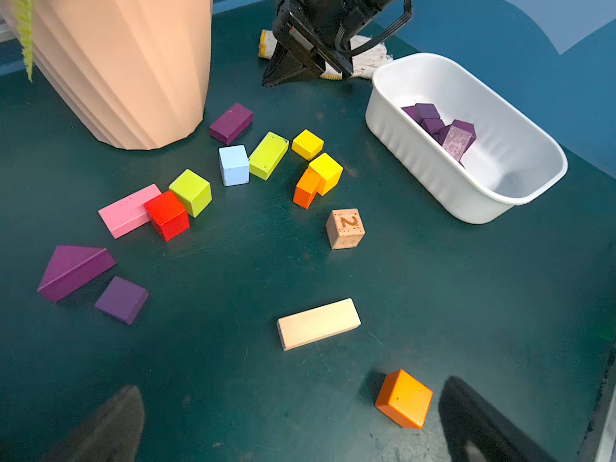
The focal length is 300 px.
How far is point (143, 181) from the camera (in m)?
0.332
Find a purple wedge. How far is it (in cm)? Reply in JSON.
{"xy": [75, 270], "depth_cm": 25.3}
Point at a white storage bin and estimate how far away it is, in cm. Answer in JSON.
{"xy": [469, 200], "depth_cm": 34.2}
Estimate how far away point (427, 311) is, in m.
0.308
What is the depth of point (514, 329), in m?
0.313
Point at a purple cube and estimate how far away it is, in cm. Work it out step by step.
Location: (120, 300)
Edges: (105, 289), (140, 310)
Size in pixels = √((140 − 105)² + (310 − 289)²) = 41 px
True size ≈ 3.4 cm
Distance = focal length × true size / size in pixels = 300 × 3.4 / 41 = 24.9 cm
